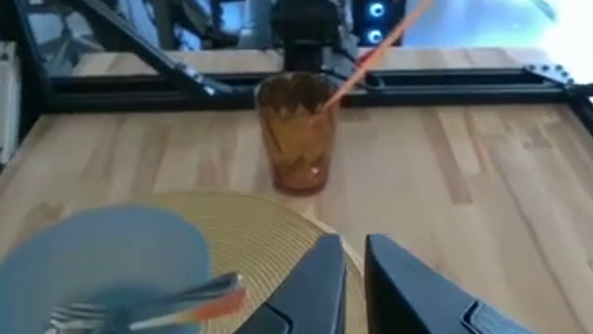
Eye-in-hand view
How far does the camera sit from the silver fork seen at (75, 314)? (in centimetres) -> 45.1 cm.
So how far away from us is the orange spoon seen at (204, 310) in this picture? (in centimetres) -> 37.4 cm.
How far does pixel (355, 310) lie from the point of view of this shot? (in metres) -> 0.462 m.
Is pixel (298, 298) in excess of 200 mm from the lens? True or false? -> False.
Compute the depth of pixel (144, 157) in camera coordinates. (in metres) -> 0.653 m.
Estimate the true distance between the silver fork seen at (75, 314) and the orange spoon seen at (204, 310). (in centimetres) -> 14.5 cm.
